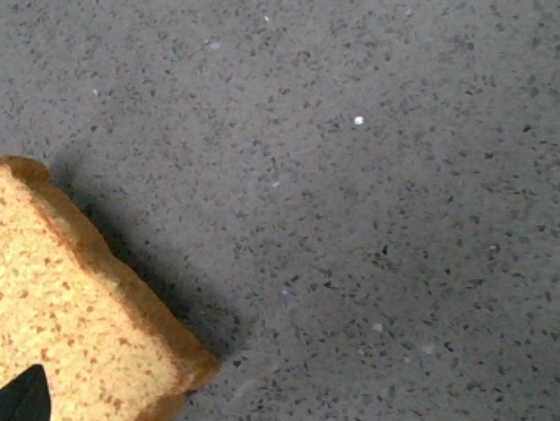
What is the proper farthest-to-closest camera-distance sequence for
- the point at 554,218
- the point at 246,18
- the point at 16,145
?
the point at 16,145
the point at 246,18
the point at 554,218

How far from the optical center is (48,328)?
21.5 centimetres

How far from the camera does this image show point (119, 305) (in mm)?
202

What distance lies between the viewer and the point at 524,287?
0.646ft

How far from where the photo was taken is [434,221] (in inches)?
8.26

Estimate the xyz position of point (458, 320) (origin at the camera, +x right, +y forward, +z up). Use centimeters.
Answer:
(5.7, 20.2, -3.5)

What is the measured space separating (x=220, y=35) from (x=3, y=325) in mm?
139

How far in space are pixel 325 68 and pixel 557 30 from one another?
7.6cm

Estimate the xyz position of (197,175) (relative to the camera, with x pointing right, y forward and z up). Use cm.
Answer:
(-3.2, 24.5, 1.3)

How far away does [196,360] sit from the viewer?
19.5cm

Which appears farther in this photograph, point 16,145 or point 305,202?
point 16,145

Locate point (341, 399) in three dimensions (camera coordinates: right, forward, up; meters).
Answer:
(0.021, 0.212, -0.064)

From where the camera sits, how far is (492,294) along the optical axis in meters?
0.200

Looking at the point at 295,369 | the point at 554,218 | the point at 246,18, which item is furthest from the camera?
the point at 246,18

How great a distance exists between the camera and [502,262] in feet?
0.657

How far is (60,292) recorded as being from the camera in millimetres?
213

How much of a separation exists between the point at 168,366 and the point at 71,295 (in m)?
0.046

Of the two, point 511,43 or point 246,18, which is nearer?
point 511,43

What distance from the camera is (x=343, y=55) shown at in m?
0.231

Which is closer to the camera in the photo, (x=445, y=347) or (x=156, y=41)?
(x=445, y=347)

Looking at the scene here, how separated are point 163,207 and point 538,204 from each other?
0.136m

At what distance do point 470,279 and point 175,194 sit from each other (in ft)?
0.376

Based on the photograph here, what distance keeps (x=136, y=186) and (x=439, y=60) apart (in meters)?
0.125
